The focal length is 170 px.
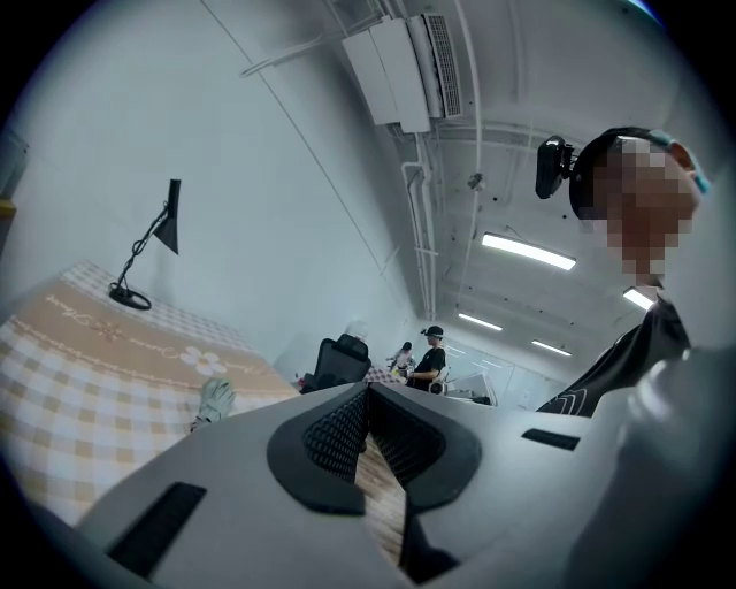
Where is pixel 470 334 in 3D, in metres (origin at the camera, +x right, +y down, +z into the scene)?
(3.270, 1.222, 4.950)

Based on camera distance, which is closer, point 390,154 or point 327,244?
point 327,244

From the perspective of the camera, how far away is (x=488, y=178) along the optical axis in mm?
1880

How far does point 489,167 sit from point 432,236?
1.27 m

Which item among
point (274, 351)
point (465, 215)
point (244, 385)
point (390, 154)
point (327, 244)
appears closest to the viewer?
point (244, 385)

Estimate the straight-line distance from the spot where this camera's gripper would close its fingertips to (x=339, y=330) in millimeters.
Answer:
2126

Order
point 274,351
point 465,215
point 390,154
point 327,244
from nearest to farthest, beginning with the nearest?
point 274,351 → point 327,244 → point 390,154 → point 465,215

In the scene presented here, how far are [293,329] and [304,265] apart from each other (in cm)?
60.8

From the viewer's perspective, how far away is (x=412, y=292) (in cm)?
414.1

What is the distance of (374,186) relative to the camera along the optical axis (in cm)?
188.2

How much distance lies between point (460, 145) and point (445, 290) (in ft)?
12.04

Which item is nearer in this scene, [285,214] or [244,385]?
[244,385]

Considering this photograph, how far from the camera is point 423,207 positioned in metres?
1.98

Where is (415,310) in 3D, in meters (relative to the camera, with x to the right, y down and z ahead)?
(1.398, 0.419, 4.907)

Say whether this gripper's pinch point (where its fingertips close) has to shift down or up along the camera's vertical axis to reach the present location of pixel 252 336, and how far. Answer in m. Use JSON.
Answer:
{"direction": "down", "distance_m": 0.264}

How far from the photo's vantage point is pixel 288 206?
3.728 feet

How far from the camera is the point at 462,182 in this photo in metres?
2.15

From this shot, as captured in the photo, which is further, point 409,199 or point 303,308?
point 409,199

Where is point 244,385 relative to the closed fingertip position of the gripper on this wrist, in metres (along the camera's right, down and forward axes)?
(-0.456, 0.277, 0.403)

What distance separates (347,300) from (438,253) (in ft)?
5.50

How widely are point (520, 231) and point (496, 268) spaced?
1.60 metres

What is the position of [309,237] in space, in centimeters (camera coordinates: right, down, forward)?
(-48.9, -49.6, 139.8)

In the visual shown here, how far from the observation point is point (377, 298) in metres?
2.80

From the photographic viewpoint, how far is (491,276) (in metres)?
3.74

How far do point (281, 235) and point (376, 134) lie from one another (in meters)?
1.66

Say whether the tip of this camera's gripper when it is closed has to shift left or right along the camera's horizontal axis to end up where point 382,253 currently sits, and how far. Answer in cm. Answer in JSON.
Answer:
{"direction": "right", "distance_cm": 21.1}

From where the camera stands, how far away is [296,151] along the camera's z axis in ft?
3.29
